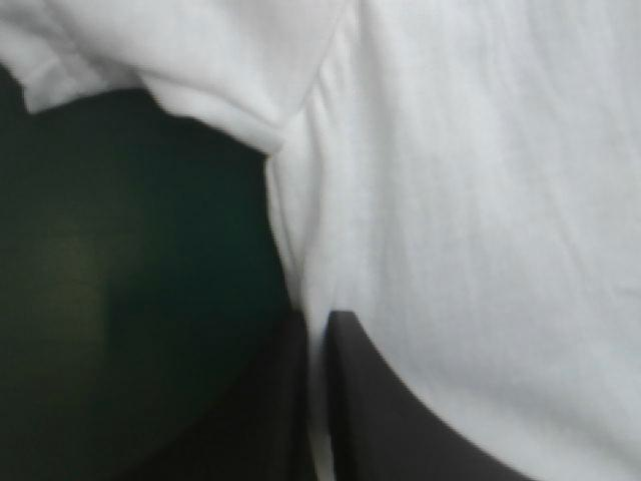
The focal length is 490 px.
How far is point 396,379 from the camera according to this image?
8.6cm

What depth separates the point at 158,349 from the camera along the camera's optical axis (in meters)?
0.11

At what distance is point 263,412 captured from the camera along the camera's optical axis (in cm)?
7.5

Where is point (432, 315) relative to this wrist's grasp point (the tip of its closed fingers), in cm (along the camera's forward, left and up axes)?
(0.1, -2.7, 0.7)

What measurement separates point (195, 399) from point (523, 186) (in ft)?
0.31

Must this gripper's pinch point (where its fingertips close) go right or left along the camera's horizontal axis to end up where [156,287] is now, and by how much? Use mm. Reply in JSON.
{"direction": "left", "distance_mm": 37}

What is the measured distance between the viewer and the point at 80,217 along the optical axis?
0.11 m

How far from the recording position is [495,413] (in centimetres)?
12.7

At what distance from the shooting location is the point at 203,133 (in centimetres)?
10.7

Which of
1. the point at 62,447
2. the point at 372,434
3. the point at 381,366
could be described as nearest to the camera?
the point at 372,434

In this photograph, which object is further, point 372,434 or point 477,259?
point 477,259

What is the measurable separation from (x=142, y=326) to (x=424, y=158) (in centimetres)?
7.5

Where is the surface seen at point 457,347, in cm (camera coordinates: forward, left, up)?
(12.3, -3.5, -3.2)

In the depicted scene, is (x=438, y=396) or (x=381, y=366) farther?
(x=438, y=396)

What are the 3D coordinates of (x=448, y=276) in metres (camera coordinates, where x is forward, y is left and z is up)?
(0.121, -0.032, -0.015)

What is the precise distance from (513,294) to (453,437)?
64 millimetres

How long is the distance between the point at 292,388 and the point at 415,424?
22mm

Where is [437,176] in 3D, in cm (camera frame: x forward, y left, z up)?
(11.9, -2.9, 0.9)

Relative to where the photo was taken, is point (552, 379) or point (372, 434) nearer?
point (372, 434)

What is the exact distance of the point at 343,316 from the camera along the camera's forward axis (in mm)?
111

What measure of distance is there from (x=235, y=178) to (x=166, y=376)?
0.05 m

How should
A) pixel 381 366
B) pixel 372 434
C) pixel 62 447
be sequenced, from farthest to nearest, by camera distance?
pixel 62 447 > pixel 381 366 > pixel 372 434

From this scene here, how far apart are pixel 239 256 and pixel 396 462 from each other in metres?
0.06

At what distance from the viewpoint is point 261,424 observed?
7.1cm

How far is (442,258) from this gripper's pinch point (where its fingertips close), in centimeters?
3.6

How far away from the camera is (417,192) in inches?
4.68
